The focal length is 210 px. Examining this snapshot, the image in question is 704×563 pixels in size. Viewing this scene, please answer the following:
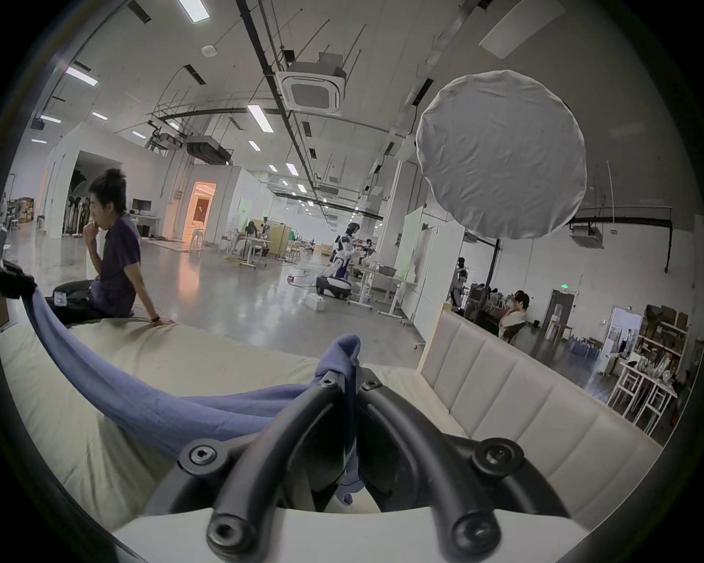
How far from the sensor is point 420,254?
3840mm

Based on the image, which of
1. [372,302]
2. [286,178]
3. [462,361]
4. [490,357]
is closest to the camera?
[490,357]

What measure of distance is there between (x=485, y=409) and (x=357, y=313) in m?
3.047

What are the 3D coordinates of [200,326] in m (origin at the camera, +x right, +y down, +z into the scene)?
(-1.505, 0.437, 1.687)

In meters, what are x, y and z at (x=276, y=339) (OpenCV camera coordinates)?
(-0.763, 0.584, 1.964)

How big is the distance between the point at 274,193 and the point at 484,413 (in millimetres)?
7036

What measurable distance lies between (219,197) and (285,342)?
225.07 inches

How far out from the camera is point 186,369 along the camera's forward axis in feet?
1.690

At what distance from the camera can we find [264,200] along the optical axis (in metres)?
5.889

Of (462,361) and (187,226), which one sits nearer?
(462,361)

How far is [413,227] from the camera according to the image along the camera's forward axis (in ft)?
13.355

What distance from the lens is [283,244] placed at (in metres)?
5.897

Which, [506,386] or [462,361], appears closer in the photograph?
[506,386]

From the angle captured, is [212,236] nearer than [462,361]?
No

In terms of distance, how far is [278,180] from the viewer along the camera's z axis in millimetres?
6146

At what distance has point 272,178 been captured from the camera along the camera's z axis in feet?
19.998

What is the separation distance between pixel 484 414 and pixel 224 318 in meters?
2.390

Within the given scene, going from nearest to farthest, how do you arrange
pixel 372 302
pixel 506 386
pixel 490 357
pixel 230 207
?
pixel 506 386 → pixel 490 357 → pixel 372 302 → pixel 230 207

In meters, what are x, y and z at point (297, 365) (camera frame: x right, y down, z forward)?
(-0.219, 0.339, 0.782)

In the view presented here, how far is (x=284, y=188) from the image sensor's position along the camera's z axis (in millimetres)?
6228

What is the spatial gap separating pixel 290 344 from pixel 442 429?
1687 mm

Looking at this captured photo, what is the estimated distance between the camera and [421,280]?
356.4 centimetres

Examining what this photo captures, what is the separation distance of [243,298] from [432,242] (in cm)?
316.5
